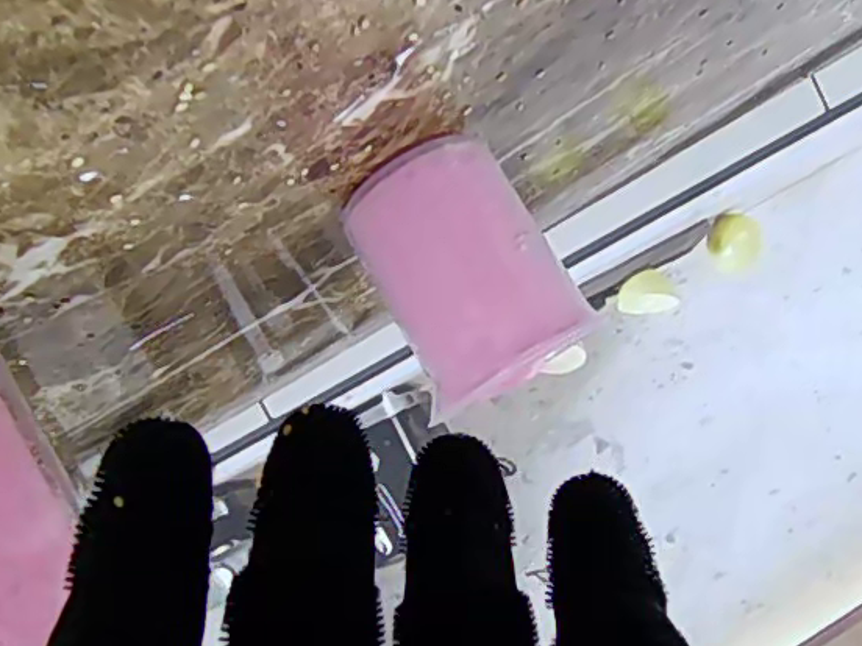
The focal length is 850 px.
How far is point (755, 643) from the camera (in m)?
0.636
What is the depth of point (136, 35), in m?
0.150
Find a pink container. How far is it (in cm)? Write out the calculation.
Pixel: (492, 311)
Edge pixels: (406, 152), (526, 380)
Size in the image = √((526 - 406)² + (380 - 152)²) = 258 px
True size ≈ 8.2 cm
Distance = focal length × true size / size in the image = 850 × 8.2 / 258 = 27.0 cm
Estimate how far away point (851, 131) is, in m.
0.650
